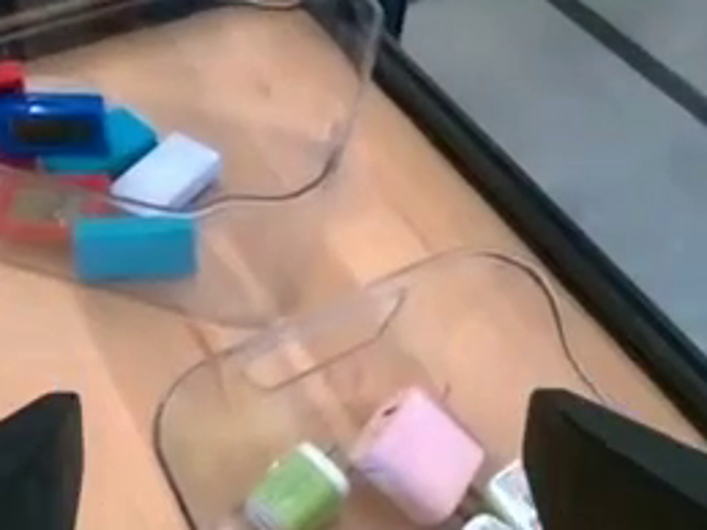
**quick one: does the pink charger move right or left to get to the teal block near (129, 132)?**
left

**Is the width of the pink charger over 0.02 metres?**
Yes

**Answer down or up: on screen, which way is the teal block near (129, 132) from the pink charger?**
up

